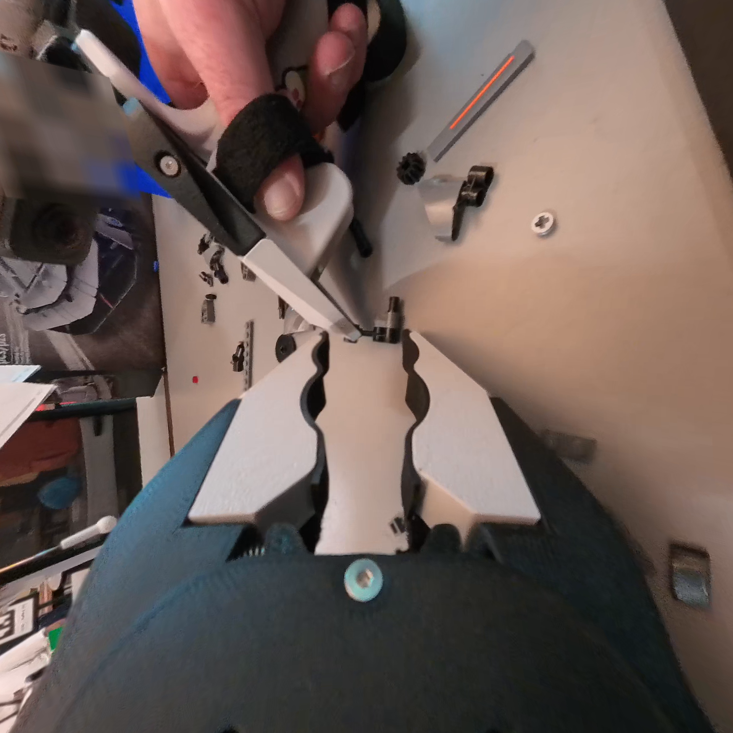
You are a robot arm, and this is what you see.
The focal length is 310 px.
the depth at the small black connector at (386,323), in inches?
Approx. 6.4 in
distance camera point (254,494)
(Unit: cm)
Approx. 6.6 cm
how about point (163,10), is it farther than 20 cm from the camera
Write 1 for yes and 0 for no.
0
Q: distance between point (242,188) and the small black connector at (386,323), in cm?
Approx. 8.6 cm
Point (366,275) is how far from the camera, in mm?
Approx. 178 mm
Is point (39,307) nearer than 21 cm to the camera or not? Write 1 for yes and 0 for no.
0
